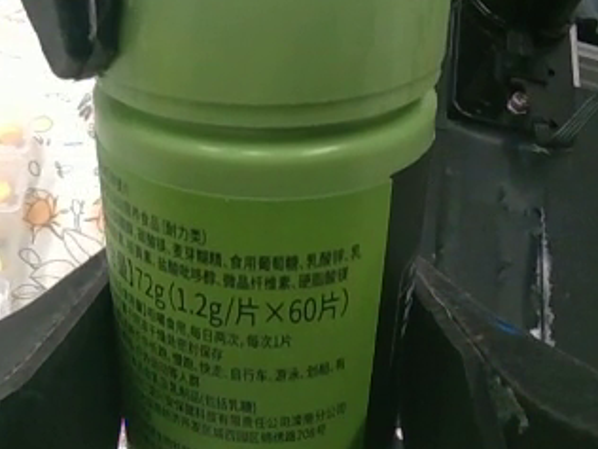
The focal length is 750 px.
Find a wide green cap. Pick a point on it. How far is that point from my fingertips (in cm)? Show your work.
Where the fingertips would meet: pixel (262, 265), depth ≈ 14.9 cm
Wide green cap: pixel (273, 16), depth ≈ 7.9 cm
Forward = object depth - fingertip depth = 7.9 - 14.9 = -7.0 cm
Right of the fingertips ≈ 0.2 cm
Down from the fingertips ≈ -3.5 cm
Total distance = √(forward² + right² + down²) = √((-7.0)² + 0.2² + (-3.5)²) = 7.8 cm
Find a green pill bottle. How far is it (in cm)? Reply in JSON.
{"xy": [265, 101], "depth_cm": 8.3}
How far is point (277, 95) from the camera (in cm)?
8.2
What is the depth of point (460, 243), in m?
0.35
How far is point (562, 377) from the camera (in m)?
0.08
